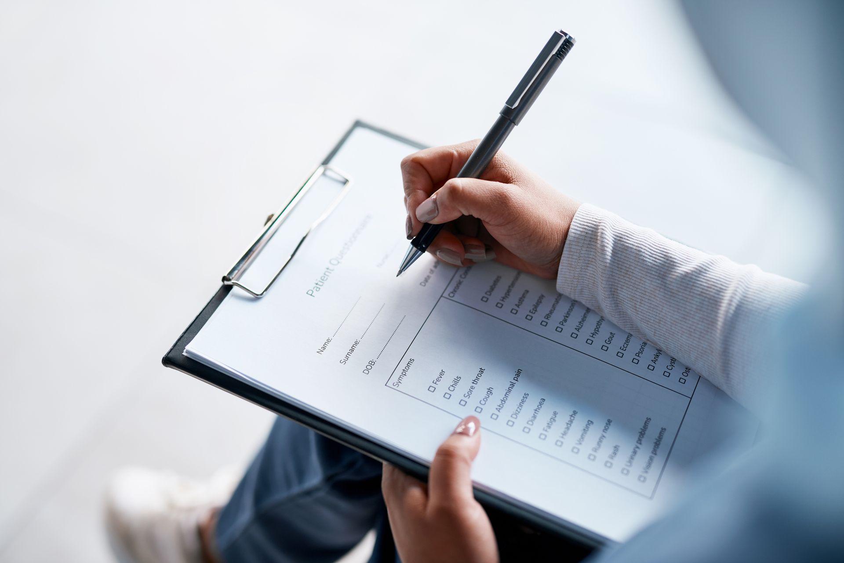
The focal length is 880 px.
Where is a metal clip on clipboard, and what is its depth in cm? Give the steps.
Pixel: (277, 223)
Opposite edges: (234, 286), (339, 171)
Size in pixels = √((339 − 234)² + (286 − 171)²) = 156 px
True size ≈ 8.0 cm
Distance from the camera = focal length × true size / size in pixels = 880 × 8.0 / 156 = 45.1 cm
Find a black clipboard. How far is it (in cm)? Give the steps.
Pixel: (360, 441)
Opposite edges: (212, 299), (583, 553)
Size in pixels = √((583 − 212)² + (553 − 299)²) = 450 px
True size ≈ 19.8 cm
Distance from the camera = focal length × true size / size in pixels = 880 × 19.8 / 450 = 38.7 cm
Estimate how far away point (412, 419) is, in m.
0.39
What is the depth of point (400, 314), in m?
0.43
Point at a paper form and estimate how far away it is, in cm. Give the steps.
Pixel: (473, 361)
Opposite edges: (253, 267), (738, 449)
Size in pixels = √((738 − 253)² + (449 − 267)²) = 518 px
True size ≈ 23.9 cm
Distance from the camera = focal length × true size / size in pixels = 880 × 23.9 / 518 = 40.6 cm
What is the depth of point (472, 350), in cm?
41.4
